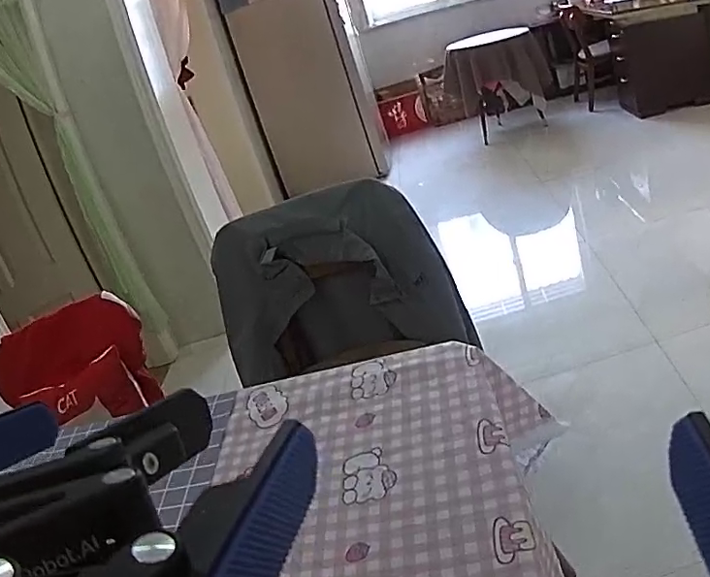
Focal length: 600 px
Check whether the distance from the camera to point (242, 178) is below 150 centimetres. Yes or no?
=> no
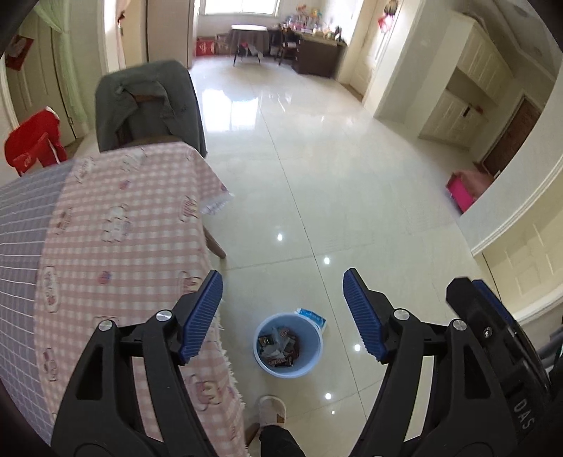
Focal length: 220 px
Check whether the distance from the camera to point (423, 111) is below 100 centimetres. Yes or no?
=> no
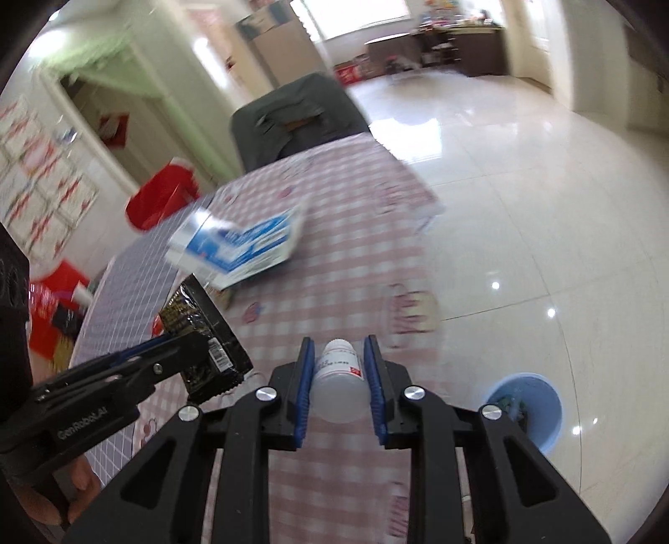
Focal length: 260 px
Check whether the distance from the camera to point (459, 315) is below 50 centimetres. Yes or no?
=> no
